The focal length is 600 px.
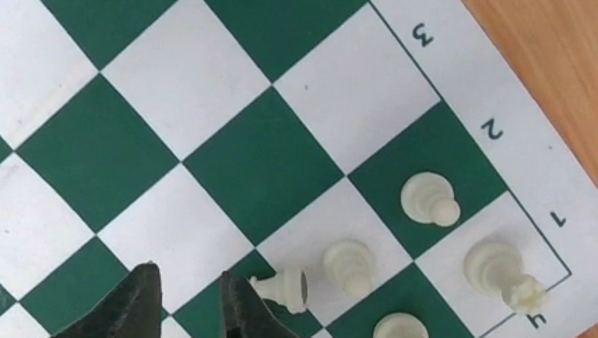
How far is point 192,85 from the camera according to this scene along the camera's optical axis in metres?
0.183

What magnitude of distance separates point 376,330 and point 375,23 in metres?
0.099

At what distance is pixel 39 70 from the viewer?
0.577 feet

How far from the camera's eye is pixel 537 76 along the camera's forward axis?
19.7cm

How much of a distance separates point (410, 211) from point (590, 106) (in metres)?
0.064

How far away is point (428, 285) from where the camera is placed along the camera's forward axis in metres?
0.205

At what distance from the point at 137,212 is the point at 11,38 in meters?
0.066

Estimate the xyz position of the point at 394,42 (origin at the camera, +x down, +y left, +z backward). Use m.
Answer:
(-0.038, -0.028, -0.188)

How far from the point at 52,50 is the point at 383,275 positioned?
0.127 metres

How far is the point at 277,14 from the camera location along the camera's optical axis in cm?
18.2

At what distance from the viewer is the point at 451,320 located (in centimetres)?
20.8

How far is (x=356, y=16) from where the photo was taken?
0.185m

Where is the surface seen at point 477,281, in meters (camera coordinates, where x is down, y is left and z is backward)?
(0.036, -0.056, -0.201)

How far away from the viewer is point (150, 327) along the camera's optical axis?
0.125 metres

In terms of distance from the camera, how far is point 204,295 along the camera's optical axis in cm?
19.6

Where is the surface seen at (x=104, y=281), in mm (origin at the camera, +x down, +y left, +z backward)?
(37, 65, -191)

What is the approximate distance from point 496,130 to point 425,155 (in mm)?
23

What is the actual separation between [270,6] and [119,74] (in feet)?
0.163
